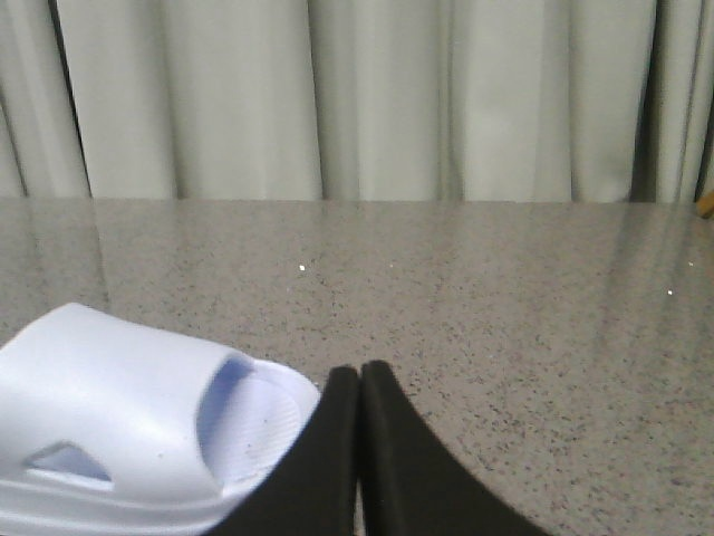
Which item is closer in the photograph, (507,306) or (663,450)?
(663,450)

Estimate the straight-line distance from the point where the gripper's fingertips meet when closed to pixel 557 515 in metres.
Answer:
0.14

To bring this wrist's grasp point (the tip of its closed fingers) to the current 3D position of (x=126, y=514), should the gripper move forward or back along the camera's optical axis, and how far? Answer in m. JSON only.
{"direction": "forward", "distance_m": 0.075}

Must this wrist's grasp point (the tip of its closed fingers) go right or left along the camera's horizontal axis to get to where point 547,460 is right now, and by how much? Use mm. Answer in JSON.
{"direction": "right", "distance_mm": 81}

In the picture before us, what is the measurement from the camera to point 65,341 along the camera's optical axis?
222mm

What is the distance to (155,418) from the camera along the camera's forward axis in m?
0.20

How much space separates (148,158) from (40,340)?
43.7 cm

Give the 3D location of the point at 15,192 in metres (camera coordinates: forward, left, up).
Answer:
(0.629, 0.395, 0.073)

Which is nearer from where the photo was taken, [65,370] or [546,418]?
[65,370]

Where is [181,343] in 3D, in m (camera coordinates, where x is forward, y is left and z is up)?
(0.247, 0.081, -0.039)

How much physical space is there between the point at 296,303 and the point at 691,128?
538 millimetres

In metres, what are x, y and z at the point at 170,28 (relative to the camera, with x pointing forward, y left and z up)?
(0.590, 0.205, 0.244)

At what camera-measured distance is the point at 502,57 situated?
23.42 inches

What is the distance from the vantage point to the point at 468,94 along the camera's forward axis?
614mm

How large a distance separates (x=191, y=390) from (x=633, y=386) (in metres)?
0.23

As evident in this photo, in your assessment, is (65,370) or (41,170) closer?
(65,370)

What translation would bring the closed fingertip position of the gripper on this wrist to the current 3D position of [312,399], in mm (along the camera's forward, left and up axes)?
(117, 21, -29)

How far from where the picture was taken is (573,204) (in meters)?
0.63

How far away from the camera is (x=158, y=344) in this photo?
24.0 cm

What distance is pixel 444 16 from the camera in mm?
592

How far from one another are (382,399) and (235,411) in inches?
6.57

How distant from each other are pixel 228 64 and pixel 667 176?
0.53 m

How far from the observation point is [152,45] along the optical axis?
0.58 metres

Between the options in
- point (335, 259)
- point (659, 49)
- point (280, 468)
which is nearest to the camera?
point (280, 468)

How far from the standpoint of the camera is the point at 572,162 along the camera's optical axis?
0.66 meters

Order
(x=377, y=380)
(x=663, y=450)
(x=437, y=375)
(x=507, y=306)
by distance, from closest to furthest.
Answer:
(x=377, y=380) → (x=663, y=450) → (x=437, y=375) → (x=507, y=306)
